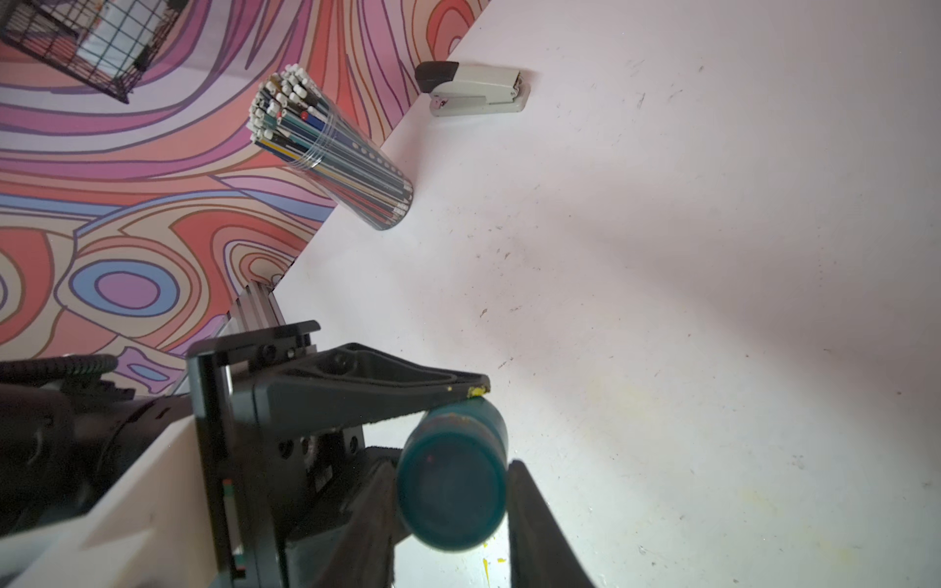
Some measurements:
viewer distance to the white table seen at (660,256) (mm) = 286
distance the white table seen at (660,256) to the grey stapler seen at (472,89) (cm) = 29
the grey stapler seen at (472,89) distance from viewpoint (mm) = 414
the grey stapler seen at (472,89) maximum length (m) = 0.15
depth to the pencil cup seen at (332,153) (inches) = 14
